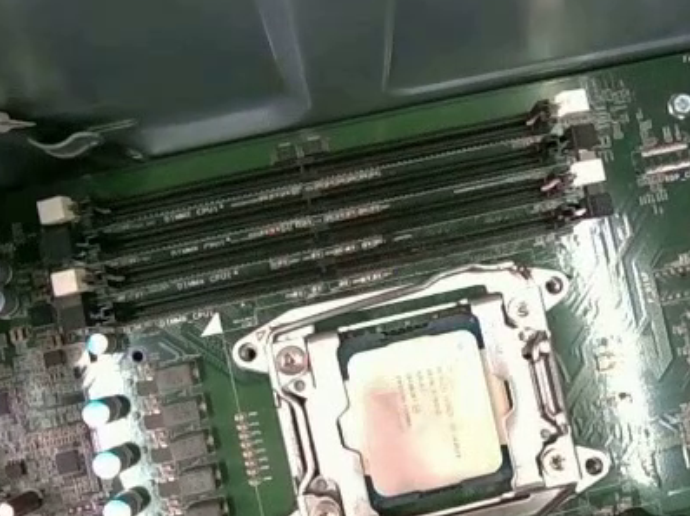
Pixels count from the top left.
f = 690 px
> Tell me the distance from the viewpoint to the cpu near (424, 416).
[1] 102mm [2] 378mm [3] 197mm [4] 727mm
3
> What depth does the camera see the metal-framed socket near (296, 461) at?
[1] 330mm [2] 892mm [3] 543mm [4] 201mm
4
> How far away does the point at (327, 254) sit from the point where this was shot?
[1] 143mm [2] 209mm
2
> Camera-to-point at (494, 117) range?
[1] 838mm [2] 421mm [3] 212mm
3
> Find the depth of the point at (412, 112).
[1] 214mm [2] 150mm [3] 74mm [4] 105mm
1
> Q: distance between the point at (412, 112) and the cpu near (424, 416)?
[1] 151mm [2] 92mm
2
> Quick one: depth of the point at (338, 482)?
[1] 198mm [2] 840mm [3] 407mm [4] 1733mm
1
> Estimate the extra distance from the camera to the point at (423, 487) compared with the point at (26, 46).
[1] 10mm [2] 107mm [3] 23mm [4] 49mm
4
